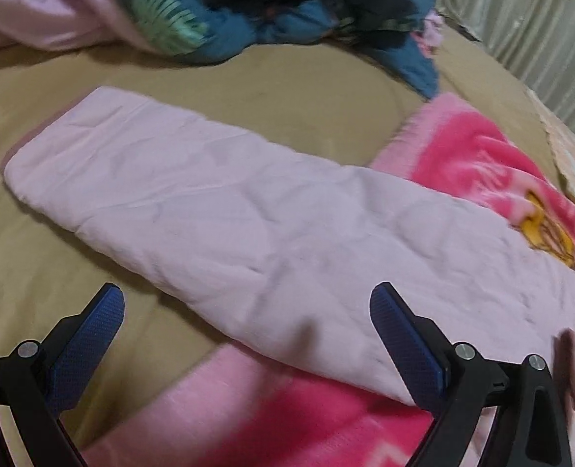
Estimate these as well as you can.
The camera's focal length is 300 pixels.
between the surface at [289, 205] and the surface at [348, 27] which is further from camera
the surface at [348, 27]

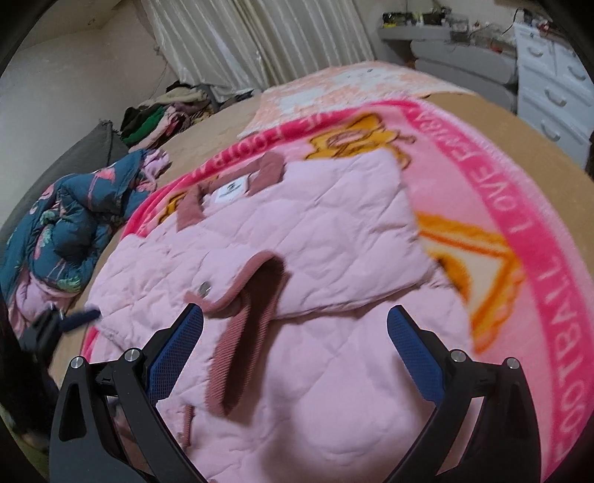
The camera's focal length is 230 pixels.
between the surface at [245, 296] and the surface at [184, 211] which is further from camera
the surface at [184, 211]

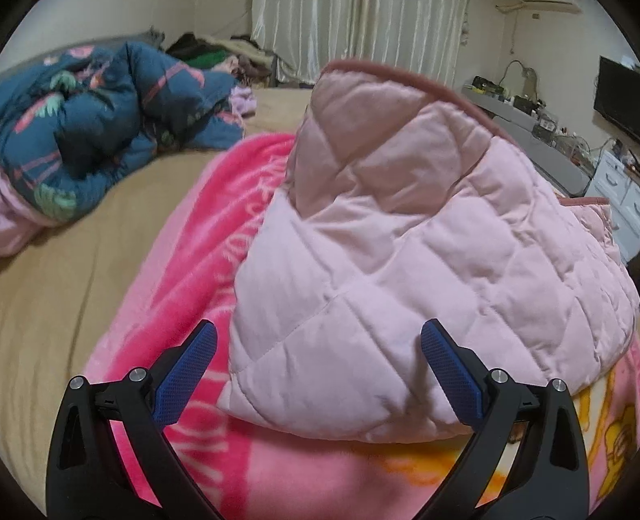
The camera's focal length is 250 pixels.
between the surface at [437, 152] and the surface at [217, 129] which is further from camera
the surface at [217, 129]

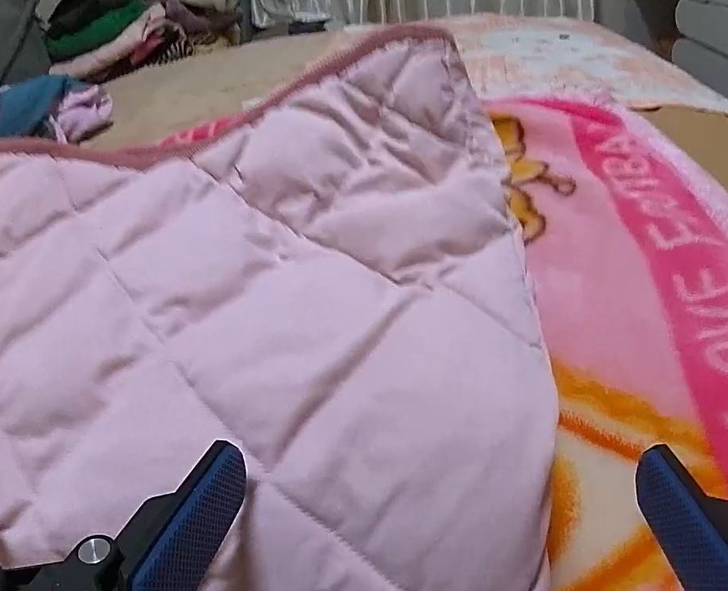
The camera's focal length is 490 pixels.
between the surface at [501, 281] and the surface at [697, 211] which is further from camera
the surface at [697, 211]

